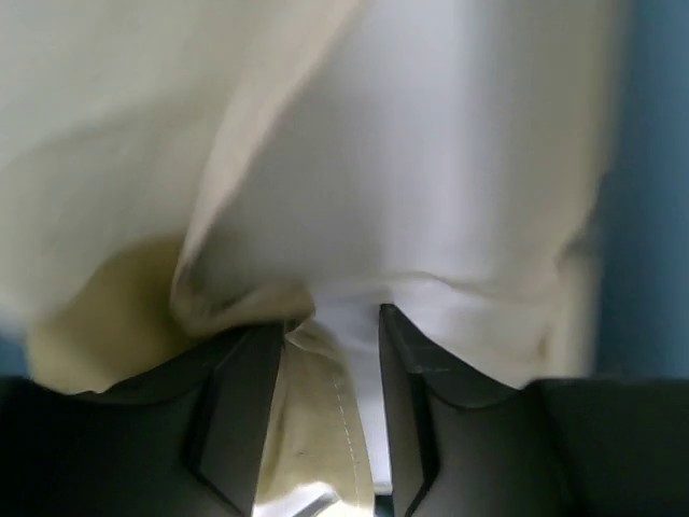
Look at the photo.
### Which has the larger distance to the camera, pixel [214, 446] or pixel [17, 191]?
pixel [17, 191]

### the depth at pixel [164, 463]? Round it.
6 centimeters

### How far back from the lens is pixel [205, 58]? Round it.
11 centimeters

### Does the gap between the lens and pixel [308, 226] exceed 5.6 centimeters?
yes

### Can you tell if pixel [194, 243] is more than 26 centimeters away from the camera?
no

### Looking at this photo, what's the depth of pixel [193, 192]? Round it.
12 centimeters

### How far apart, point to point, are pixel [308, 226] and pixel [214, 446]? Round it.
7 centimeters

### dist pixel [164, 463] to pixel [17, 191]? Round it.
10 centimeters

